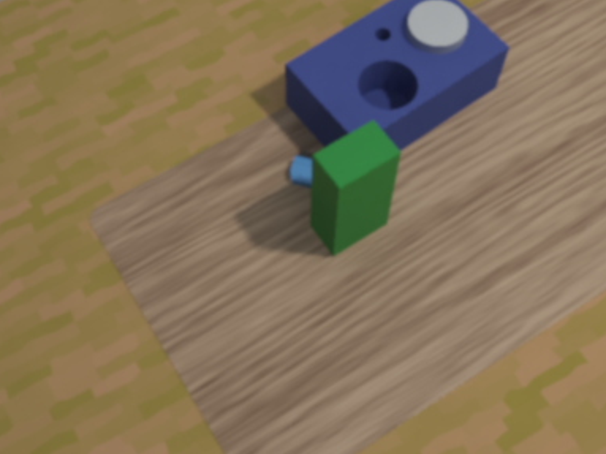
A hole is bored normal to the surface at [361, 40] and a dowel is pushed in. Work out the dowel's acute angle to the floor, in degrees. 90
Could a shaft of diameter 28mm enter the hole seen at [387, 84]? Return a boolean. True
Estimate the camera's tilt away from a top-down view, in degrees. 26
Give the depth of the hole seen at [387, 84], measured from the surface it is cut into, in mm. 34
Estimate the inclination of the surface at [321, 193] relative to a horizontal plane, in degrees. 90
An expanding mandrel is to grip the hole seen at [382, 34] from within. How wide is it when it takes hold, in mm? 11
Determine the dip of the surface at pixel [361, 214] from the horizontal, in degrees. 90
